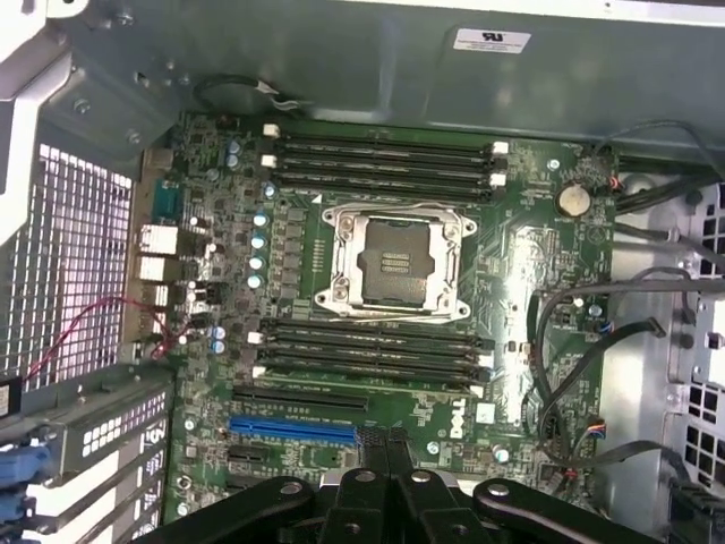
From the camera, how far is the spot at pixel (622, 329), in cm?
approximately 27.8 centimetres
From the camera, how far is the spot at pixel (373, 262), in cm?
approximately 29.8 centimetres
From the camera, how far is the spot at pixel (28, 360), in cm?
approximately 19.5 centimetres
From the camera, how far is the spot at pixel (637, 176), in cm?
approximately 31.0 centimetres
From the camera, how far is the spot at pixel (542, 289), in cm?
approximately 29.7 centimetres
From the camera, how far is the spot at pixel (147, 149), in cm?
approximately 27.9 centimetres
